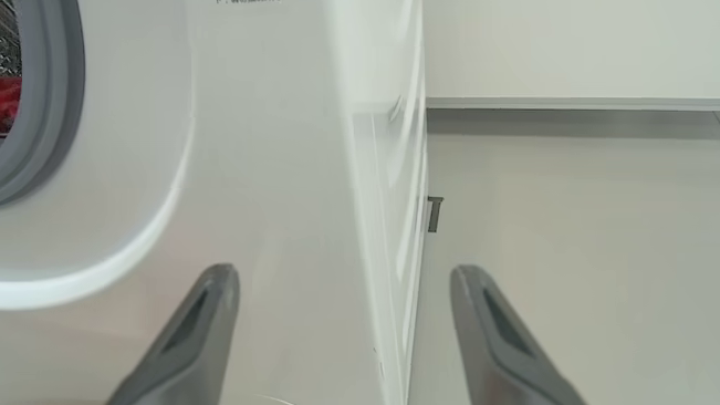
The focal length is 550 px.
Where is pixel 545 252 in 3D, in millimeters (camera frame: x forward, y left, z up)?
(667, -220, -62)

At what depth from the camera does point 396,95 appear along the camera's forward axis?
1.250 feet

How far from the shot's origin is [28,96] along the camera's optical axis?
0.873 ft

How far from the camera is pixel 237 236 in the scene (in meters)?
0.287

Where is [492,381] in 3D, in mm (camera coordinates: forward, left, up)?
(82, -20, -27)

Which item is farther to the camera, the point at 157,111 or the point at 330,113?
the point at 157,111

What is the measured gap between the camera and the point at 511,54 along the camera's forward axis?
78.4cm

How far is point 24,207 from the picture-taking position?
0.323 metres

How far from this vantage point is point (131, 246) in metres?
0.318

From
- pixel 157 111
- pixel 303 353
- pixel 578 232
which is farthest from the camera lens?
pixel 578 232

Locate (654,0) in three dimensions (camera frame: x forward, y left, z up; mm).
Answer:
(713, -366, 252)

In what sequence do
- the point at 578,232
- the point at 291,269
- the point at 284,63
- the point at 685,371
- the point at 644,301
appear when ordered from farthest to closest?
1. the point at 578,232
2. the point at 644,301
3. the point at 685,371
4. the point at 291,269
5. the point at 284,63

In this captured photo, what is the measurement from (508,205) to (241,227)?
0.530 m

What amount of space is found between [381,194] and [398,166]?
0.295ft

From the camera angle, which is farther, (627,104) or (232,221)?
(627,104)

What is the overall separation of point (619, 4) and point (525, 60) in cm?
13.0

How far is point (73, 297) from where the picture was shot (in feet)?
1.111

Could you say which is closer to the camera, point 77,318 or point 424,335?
point 77,318

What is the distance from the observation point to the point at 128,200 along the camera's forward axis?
0.996ft

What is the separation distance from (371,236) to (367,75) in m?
0.084

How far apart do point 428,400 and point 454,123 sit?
20.27 inches

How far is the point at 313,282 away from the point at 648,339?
1.374 feet

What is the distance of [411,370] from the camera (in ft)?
1.794
